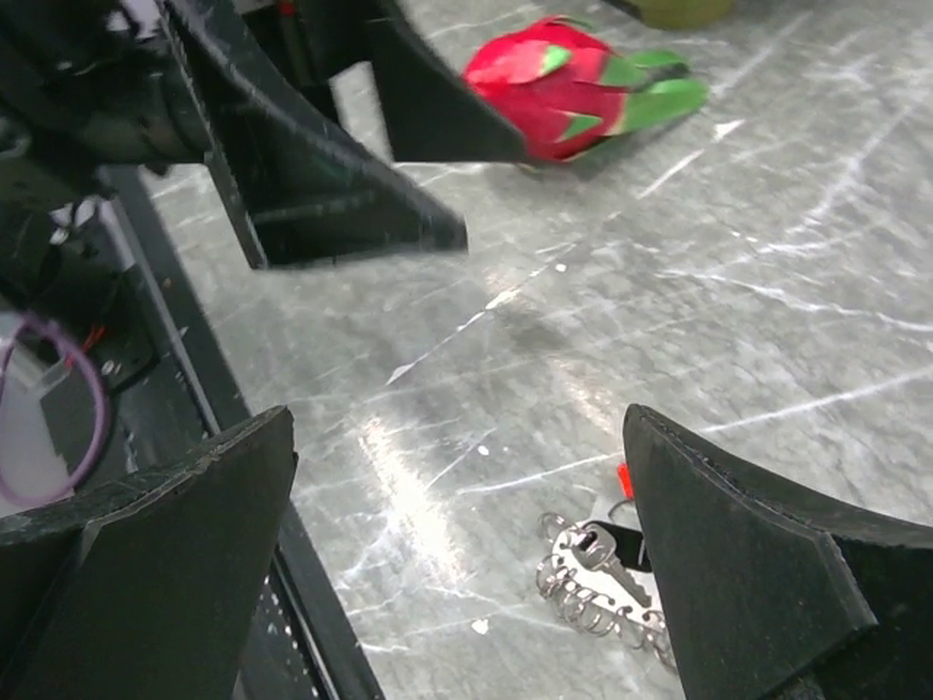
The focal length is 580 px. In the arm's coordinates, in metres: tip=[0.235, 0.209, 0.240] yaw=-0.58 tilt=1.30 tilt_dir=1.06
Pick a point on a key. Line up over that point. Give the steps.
Key: at (594, 550)
Where the gripper would land: (570, 521)
Gap right in the picture ≈ 0.014 m
Gap up in the picture ≈ -0.017 m
Picture right, in the arm's axes = (cos(yaw), sin(yaw)) = (cos(-0.58), sin(-0.58)) = (0.836, -0.548)
Picture up, in the arm's axes = (-sin(yaw), cos(yaw)) = (0.548, 0.836)
Move = gap right × picture right + gap up × picture up = 0.014 × (0.836, -0.548) + (-0.017) × (0.548, 0.836) = (0.002, -0.022) m
Target = tip + move = (0.235, 0.209) + (0.002, -0.022) = (0.237, 0.187) m
Length of the move = √(0.002² + (-0.022)²) = 0.022 m
Lined up already (within 0.02 m)? 0.022 ≥ 0.02, so no
